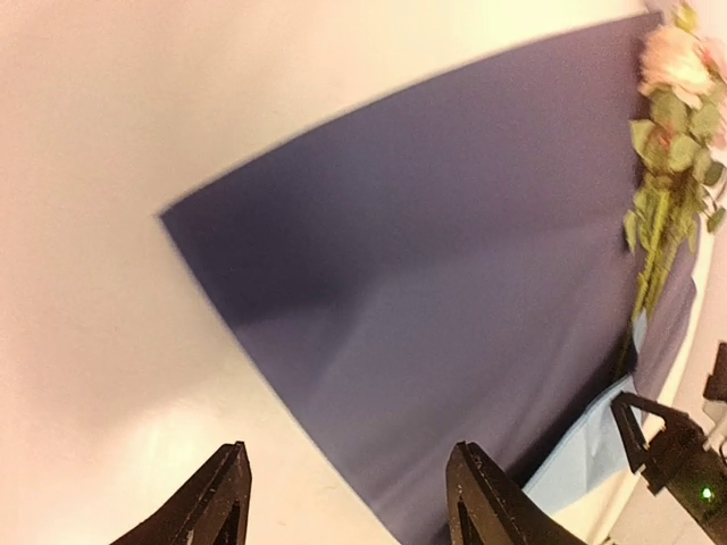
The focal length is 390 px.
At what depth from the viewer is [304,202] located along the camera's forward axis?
128mm

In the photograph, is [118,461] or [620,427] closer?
[118,461]

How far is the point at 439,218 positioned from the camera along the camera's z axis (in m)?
0.16

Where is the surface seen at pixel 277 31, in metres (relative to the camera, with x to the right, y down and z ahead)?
(-0.026, -0.079, 0.113)

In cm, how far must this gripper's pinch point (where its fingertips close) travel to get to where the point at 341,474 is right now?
7.2

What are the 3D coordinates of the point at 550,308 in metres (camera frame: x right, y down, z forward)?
(0.121, 0.026, 0.217)

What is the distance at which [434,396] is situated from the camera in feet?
0.57

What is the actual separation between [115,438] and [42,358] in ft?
0.12

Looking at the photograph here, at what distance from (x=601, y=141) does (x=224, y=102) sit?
253mm

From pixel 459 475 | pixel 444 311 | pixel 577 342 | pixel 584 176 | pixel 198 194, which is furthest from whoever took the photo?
pixel 577 342

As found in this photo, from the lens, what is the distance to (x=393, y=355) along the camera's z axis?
0.16 m

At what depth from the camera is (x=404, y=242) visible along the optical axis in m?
0.15

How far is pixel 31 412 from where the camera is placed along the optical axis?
8.8cm

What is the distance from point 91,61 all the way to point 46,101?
0.02m

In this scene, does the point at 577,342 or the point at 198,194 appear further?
the point at 577,342

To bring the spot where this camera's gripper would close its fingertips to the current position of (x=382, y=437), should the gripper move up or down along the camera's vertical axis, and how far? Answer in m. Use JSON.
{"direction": "down", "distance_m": 0.026}

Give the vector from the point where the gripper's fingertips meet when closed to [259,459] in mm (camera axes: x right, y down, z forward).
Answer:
(-36, 23, 39)

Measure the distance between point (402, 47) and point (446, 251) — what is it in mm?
88

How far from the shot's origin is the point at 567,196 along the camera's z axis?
0.693 ft

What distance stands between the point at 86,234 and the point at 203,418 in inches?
2.83

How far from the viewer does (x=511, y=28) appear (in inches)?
6.65

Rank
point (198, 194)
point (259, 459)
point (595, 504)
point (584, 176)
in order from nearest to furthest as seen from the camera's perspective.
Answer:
point (198, 194) → point (259, 459) → point (584, 176) → point (595, 504)

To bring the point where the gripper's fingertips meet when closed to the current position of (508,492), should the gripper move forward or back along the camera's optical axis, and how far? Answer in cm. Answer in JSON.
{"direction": "back", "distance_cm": 2.8}

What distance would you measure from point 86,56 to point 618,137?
334 mm

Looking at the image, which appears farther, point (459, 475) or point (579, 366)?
point (579, 366)

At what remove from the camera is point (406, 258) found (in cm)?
15.3

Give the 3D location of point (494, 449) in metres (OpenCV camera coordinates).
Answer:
(0.088, 0.115, 0.213)
